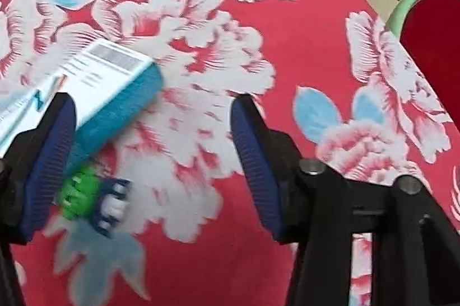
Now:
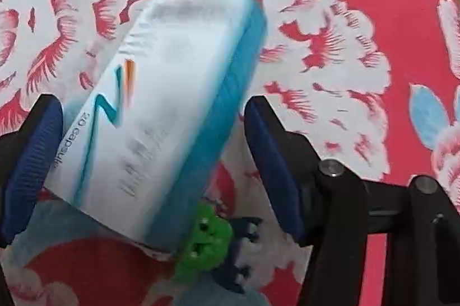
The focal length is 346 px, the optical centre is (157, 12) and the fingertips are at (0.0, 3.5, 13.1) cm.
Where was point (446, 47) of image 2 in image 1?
[350, 54]
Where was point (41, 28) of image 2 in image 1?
out of view
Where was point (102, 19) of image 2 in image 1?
[39, 40]
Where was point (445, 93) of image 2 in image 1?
[340, 95]
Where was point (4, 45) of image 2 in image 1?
out of view
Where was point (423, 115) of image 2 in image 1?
[309, 113]
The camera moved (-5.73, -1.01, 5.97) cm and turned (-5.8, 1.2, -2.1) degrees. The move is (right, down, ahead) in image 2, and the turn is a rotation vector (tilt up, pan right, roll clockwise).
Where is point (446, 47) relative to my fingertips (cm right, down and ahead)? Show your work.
Same point in image 1: (350, 54)
Lens distortion: too large to triangulate
Estimated depth ≈ 16.8 cm
Right of the camera ≈ 19.2 cm
Down from the camera ≈ 2.3 cm
From the fingertips = (right, down, depth) - fingertips = (19.2, 2.3, 16.8) - (0.0, 3.5, 13.1) = (19.2, -1.2, 3.7) cm
Would the fingertips close on that exact spot? no
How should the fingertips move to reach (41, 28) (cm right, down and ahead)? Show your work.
Same point in image 1: out of view, so can't triangulate
Estimated depth ≈ 15.3 cm
Right of the camera ≈ -5.3 cm
Down from the camera ≈ 0.7 cm
From the fingertips = (right, down, depth) - fingertips = (-5.3, 0.7, 15.3) - (0.0, 3.5, 13.1) = (-5.3, -2.8, 2.2) cm
Would the fingertips close on that exact spot? no
